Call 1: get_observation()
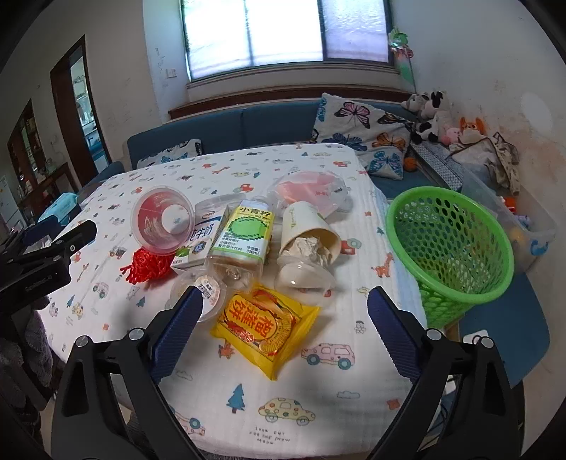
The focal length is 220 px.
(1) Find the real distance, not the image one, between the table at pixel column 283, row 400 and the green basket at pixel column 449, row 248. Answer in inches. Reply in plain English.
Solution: About 19.0 inches.
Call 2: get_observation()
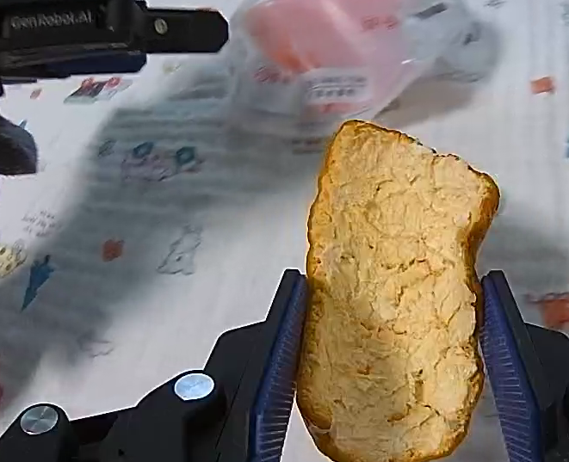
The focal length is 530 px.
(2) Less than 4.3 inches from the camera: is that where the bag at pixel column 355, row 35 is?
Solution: no
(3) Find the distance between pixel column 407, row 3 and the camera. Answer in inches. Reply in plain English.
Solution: The camera is 9.1 inches from pixel column 407, row 3.
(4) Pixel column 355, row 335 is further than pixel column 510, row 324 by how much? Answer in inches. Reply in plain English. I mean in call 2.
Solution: Pixel column 355, row 335 sits 1.0 inches further back.
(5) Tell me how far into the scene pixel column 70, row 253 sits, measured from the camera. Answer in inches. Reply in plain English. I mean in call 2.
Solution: 10.4 inches from the camera.
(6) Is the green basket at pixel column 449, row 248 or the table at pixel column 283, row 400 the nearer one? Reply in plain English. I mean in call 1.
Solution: The table is closer.
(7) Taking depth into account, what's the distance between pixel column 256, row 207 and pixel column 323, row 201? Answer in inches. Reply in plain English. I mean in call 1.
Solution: Around 4.5 inches, point to point.
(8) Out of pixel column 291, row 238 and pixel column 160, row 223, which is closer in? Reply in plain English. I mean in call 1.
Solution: Pixel column 291, row 238 sits closer.
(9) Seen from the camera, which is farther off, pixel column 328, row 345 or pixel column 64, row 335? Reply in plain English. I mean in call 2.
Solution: It's pixel column 64, row 335.
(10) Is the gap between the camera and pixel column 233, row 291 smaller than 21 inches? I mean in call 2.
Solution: yes
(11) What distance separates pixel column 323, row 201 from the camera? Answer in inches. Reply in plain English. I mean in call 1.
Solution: The camera is 13.5 inches from pixel column 323, row 201.
